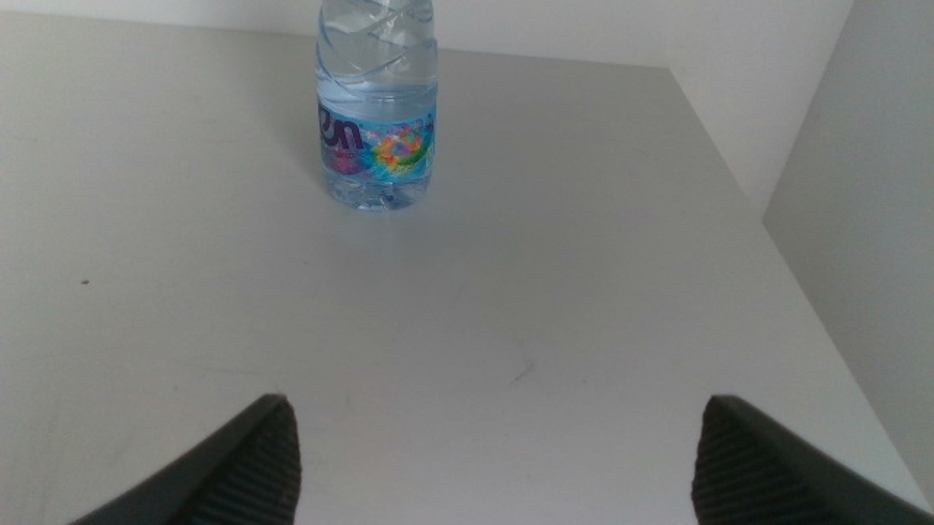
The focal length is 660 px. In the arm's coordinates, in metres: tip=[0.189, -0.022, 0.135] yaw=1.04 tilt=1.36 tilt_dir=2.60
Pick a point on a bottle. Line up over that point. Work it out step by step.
Bottle: pixel (377, 44)
Spot straight below the gripper: below the picture
Offset right in the picture ≈ -0.051 m
Offset up in the picture ≈ 0.247 m
Picture right, in the arm's axes = (cos(yaw), sin(yaw)) = (cos(1.04), sin(1.04)) = (0.506, 0.862)
Picture up, in the arm's axes = (-sin(yaw), cos(yaw)) = (-0.862, 0.506)
Move = offset right × picture right + offset up × picture up = -0.051 × (0.506, 0.862) + 0.247 × (-0.862, 0.506) = (-0.239, 0.081) m
Target = tip + move = (0.189, -0.022) + (-0.239, 0.081) = (-0.050, 0.059) m
Distance to move = √((-0.239)² + 0.081²) = 0.252 m
Already lined up (within 0.02 m)? 0.252 ≥ 0.02, so no
